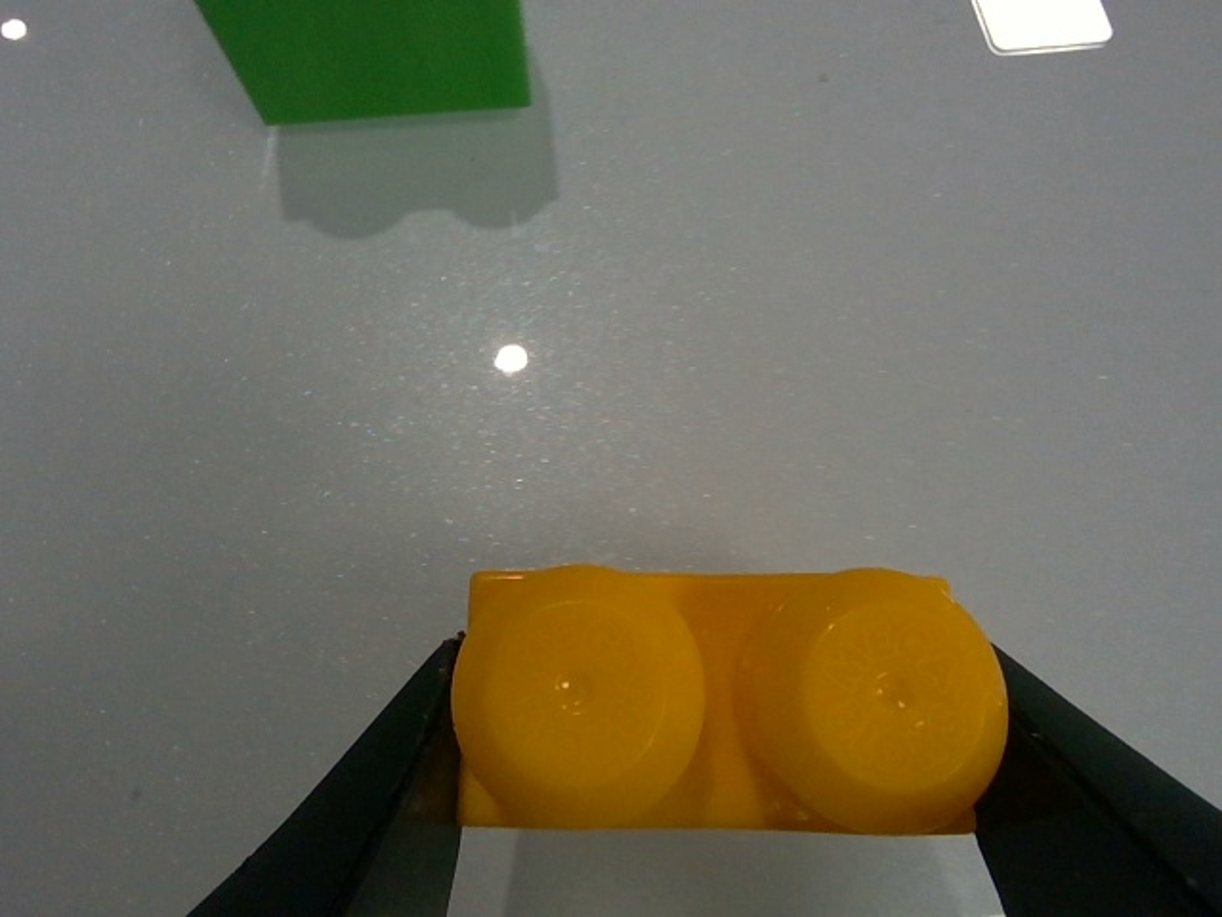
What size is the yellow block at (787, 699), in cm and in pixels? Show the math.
Physical size ≈ 5.5 cm
Opposite edges: (453, 695), (1005, 702)
Apparent size = √((1005 − 453)² + (702 − 695)²) = 552 px
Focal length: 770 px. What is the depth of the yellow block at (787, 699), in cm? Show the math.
Depth = focal length × physical size ÷ apparent size = 770 × 5.5 ÷ 552 = 7.7 cm
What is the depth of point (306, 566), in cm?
14.6
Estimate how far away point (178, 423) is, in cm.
15.6
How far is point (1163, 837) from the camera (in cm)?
6.5
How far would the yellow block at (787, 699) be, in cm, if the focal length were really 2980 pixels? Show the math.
Depth = focal length × physical size ÷ apparent size = 2980 × 5.5 ÷ 552 = 29.7 cm
